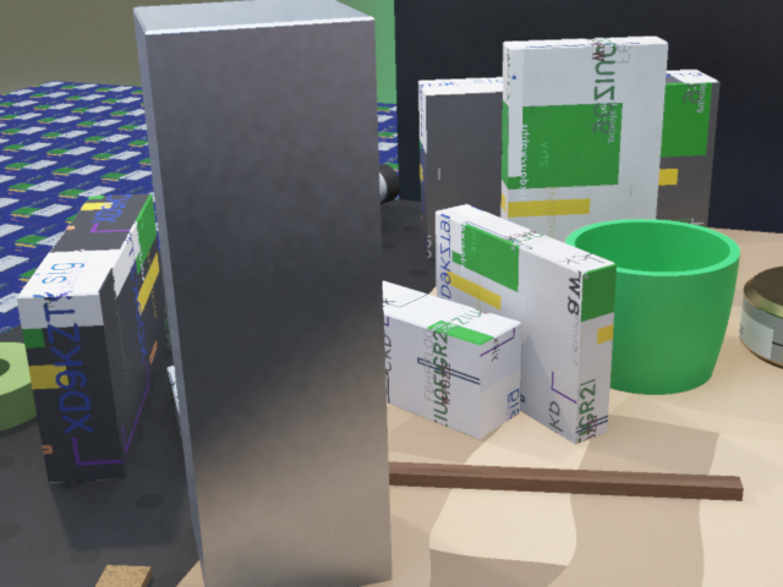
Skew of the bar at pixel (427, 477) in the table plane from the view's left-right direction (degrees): 7°
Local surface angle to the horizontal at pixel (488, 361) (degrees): 90°
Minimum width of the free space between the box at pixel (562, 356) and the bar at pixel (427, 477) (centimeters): 3 cm
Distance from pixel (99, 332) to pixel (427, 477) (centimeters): 15 cm
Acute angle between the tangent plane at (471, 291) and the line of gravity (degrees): 0°
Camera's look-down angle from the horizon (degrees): 22°
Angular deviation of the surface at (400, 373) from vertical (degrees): 0°
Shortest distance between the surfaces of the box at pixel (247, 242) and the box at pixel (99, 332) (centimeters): 5 cm
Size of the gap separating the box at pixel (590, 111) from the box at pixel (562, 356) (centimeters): 6 cm
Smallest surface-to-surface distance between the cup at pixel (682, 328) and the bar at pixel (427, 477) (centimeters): 8 cm
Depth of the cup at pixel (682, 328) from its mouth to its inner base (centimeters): 6 cm
